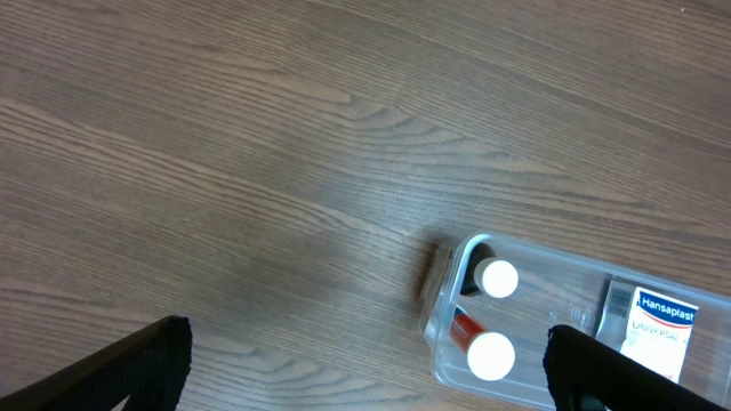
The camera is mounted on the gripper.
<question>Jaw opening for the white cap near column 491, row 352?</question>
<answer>3.4 cm</answer>
